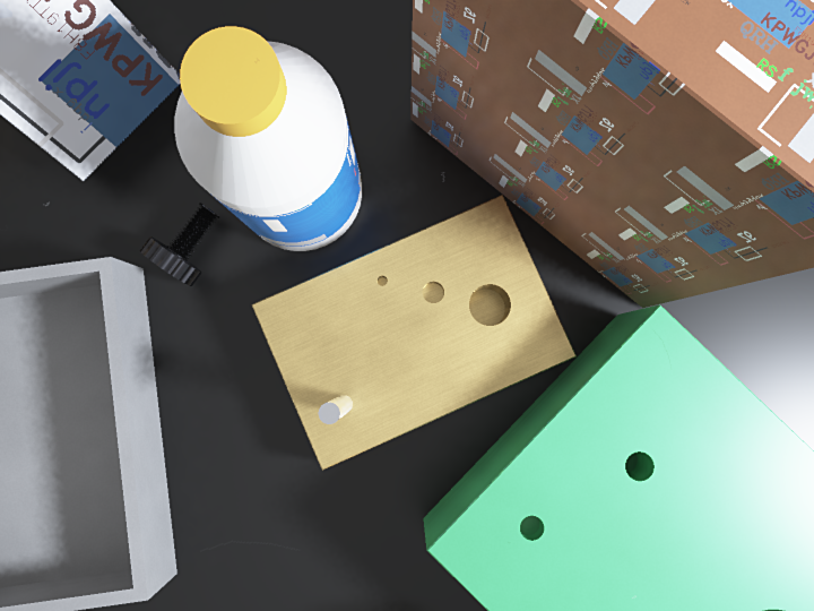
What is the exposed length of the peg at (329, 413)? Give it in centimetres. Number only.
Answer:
6.3
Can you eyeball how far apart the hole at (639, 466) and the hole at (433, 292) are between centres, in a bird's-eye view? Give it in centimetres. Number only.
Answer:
11.0
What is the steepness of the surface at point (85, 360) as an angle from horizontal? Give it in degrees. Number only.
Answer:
0
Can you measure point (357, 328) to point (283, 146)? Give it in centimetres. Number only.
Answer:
11.1
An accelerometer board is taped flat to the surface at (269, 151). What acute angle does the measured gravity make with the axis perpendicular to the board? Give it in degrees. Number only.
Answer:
59
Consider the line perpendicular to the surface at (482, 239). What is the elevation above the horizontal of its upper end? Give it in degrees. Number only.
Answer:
90
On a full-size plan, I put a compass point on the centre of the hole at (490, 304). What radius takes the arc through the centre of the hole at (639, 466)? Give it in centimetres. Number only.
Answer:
8.8
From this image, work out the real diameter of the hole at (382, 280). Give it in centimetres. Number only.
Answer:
0.5
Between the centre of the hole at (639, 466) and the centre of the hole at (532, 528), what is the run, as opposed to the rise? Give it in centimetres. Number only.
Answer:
5.0
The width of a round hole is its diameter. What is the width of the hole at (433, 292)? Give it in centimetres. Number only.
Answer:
1.0
